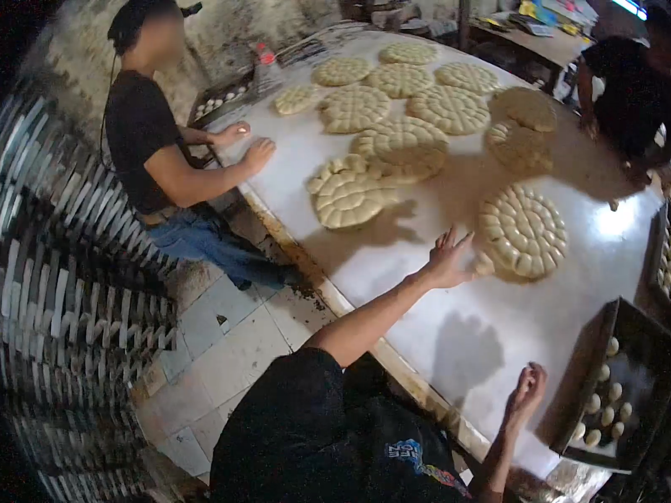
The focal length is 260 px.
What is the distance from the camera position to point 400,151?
66.8 cm

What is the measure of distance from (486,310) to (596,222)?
17.63 inches

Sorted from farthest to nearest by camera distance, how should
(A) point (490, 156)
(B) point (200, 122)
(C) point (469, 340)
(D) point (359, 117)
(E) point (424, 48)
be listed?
(B) point (200, 122), (E) point (424, 48), (D) point (359, 117), (A) point (490, 156), (C) point (469, 340)

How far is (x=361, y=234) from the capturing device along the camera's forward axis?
0.642 meters

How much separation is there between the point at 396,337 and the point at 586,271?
523 mm

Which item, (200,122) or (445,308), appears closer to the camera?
(445,308)

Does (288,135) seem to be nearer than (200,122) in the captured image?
Yes

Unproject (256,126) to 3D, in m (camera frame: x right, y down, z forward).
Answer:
(-0.348, -0.533, 0.980)

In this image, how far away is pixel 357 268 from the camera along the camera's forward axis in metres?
0.622

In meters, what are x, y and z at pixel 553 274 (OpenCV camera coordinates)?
(0.508, 0.051, 0.444)

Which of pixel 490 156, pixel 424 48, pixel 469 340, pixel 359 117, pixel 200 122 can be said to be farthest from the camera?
pixel 200 122

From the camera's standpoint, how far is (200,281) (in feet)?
6.098

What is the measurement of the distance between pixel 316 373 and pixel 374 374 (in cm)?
21.1

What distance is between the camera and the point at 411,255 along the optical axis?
1.952 ft

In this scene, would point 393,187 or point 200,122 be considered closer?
point 393,187

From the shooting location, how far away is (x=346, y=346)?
15.00 inches

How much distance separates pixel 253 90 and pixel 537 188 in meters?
1.307

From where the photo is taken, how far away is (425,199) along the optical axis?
600 mm

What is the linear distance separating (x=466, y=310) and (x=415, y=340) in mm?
130

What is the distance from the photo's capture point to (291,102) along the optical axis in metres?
0.917

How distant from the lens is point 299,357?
36.1 centimetres

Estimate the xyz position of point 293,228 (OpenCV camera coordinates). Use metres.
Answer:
(-0.154, -0.083, 0.928)

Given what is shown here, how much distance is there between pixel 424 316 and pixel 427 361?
0.099 metres
